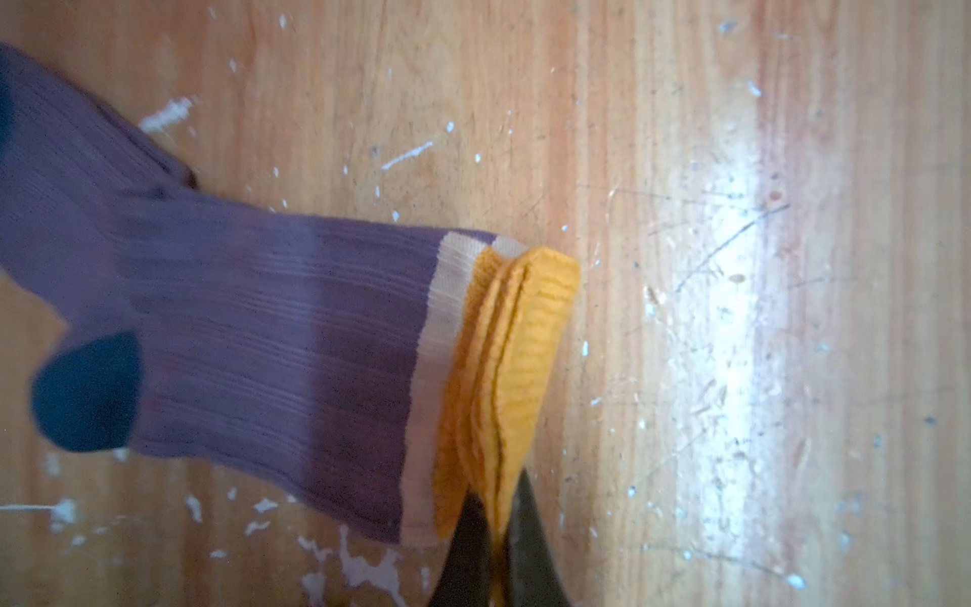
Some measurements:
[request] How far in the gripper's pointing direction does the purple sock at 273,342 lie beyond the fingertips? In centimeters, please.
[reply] around 4.2cm
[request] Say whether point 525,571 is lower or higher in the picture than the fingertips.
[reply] lower
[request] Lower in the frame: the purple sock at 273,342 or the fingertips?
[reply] the fingertips
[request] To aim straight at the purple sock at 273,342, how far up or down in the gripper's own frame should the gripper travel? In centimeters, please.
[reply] up: 1.8cm
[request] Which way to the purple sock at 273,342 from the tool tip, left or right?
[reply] left
